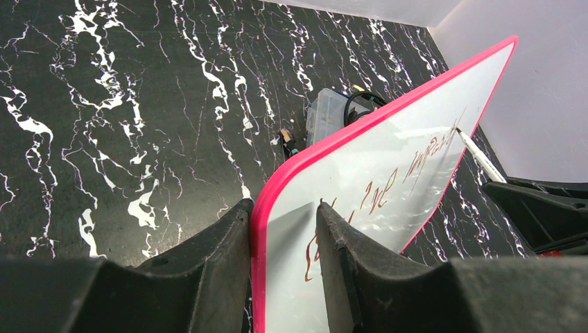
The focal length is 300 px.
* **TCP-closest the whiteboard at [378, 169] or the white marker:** the whiteboard
